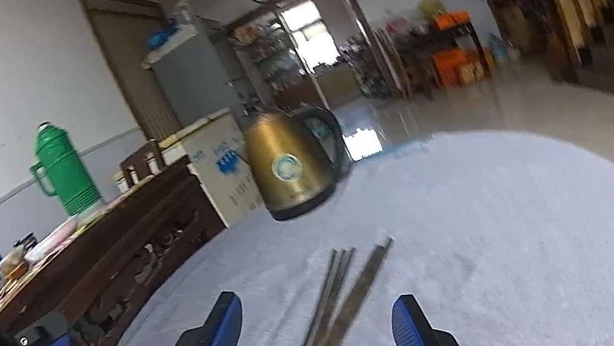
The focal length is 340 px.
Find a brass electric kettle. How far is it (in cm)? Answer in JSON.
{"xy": [294, 172], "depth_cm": 65.9}
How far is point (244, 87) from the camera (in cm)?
304.9
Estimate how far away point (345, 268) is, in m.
0.440
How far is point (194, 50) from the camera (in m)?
2.583
